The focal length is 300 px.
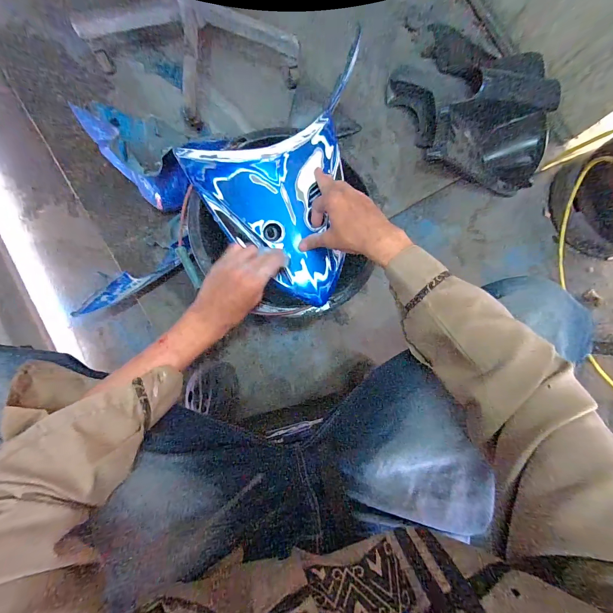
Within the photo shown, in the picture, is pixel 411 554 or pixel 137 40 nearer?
pixel 411 554

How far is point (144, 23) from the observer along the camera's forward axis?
726 mm

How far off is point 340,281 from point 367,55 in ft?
2.488

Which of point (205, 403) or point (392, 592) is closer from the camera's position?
point (392, 592)

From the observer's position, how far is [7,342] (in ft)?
1.984

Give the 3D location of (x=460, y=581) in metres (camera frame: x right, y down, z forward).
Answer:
(0.112, 0.199, 0.217)

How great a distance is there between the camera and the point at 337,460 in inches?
15.96

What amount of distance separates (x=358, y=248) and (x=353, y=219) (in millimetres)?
37

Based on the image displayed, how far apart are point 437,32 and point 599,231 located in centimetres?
69.5

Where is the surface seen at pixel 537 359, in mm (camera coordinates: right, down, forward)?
(225, 51, 291)

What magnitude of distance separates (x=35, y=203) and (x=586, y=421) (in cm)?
111.7

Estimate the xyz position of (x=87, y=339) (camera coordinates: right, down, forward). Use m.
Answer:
(-0.530, 0.080, 0.725)

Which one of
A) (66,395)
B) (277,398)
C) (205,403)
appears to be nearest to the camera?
(66,395)

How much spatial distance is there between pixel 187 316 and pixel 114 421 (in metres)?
0.141

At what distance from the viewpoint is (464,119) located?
2.443 feet

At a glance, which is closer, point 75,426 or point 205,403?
point 75,426

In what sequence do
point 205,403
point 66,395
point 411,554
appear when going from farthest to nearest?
point 205,403
point 66,395
point 411,554

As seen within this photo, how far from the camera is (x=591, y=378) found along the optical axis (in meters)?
0.848

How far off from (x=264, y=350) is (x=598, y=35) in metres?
1.130

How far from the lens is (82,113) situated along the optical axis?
64.8cm

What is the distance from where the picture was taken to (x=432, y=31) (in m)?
0.834

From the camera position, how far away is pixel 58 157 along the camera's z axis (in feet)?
2.478

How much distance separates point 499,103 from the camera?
0.735 metres
